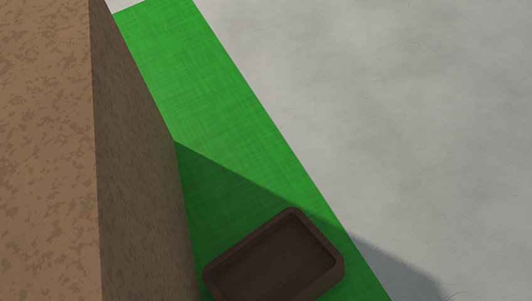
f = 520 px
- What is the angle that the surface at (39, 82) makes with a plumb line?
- 90°.
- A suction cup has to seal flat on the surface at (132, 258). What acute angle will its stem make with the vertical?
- 90°.
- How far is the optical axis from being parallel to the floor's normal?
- 37°.
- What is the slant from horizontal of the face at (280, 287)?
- 0°.
